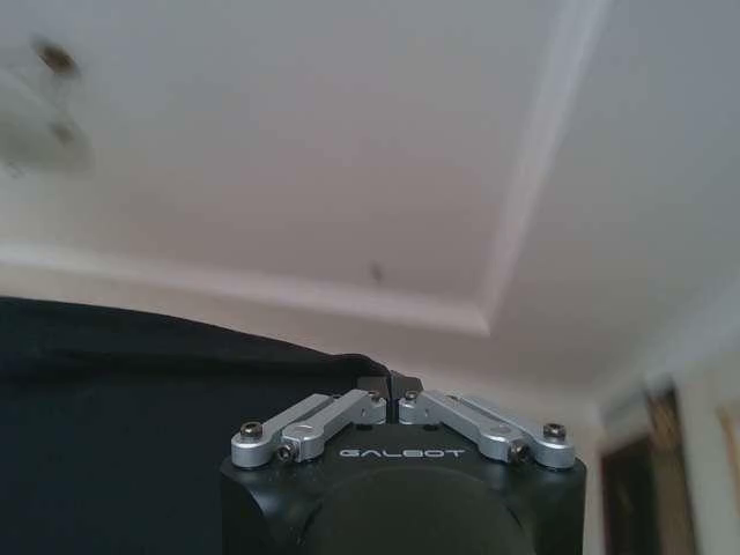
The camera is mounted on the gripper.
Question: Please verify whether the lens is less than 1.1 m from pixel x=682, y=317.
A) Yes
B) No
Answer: B

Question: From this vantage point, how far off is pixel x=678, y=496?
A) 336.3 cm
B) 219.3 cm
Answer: B

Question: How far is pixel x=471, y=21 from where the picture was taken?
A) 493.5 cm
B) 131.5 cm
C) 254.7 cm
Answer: B

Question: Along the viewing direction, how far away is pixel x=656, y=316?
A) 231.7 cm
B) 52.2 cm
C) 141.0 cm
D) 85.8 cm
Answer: A

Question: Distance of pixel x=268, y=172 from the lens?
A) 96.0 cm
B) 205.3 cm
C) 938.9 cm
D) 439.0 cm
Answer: B

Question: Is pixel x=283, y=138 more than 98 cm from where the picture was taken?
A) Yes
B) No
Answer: A

